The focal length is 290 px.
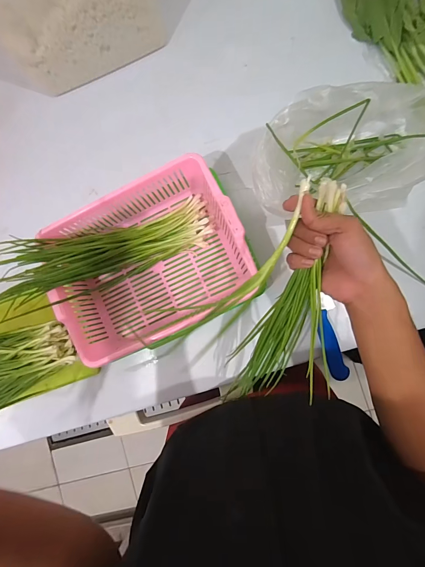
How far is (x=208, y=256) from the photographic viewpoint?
53.3cm

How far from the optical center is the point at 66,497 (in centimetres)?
151.8

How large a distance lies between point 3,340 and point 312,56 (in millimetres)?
792

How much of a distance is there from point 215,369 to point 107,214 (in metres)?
0.338

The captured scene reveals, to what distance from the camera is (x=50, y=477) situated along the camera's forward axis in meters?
1.538

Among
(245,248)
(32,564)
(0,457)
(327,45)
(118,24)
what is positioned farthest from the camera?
(0,457)

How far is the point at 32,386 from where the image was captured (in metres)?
0.582

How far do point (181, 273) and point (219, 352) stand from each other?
0.161 m

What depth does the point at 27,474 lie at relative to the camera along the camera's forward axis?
1.511 metres

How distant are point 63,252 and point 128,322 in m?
0.165

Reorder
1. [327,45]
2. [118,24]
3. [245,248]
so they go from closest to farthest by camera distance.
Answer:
[245,248]
[118,24]
[327,45]

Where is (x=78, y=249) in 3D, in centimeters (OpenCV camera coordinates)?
(-22.7, -5.8, 49.7)

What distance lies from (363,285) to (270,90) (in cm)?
46.3

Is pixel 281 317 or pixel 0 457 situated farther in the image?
pixel 0 457

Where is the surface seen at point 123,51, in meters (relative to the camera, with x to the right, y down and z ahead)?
(-0.163, -0.427, 0.540)

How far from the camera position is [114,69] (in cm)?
56.4

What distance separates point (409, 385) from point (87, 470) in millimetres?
1757

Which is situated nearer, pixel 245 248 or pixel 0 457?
pixel 245 248

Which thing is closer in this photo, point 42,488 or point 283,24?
point 283,24

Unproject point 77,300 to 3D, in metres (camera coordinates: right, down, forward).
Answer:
(-0.242, 0.030, 0.526)

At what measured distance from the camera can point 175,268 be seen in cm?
53.9

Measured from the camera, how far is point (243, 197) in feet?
1.782

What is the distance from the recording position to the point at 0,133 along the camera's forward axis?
614mm
